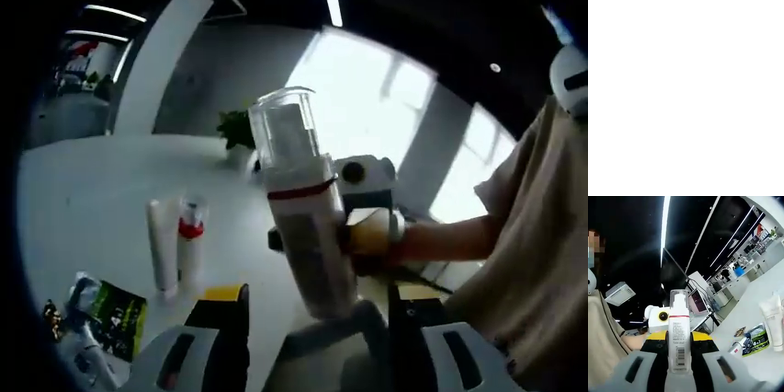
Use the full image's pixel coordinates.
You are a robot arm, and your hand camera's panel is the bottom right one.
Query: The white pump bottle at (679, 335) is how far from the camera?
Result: 3.8in
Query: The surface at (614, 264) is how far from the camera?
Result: 55.9in
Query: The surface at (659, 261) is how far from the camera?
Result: 94.9in
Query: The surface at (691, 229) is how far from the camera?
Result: 81.4in
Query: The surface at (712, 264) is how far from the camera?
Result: 207.1in
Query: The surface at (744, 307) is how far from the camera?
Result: 22.3in
